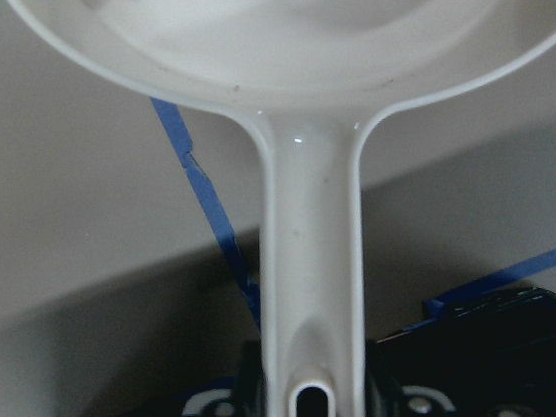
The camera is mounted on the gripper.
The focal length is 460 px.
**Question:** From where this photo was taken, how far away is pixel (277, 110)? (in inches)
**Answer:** approx. 6.0 inches

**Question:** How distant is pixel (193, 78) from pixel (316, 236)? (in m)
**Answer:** approx. 0.101 meters

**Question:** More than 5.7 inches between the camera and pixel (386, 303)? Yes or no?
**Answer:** yes

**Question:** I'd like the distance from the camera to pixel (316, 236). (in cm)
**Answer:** approx. 14.6 centimeters

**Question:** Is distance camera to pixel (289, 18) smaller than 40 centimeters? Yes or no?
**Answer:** yes

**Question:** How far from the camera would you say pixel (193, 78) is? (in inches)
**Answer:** approx. 8.0 inches

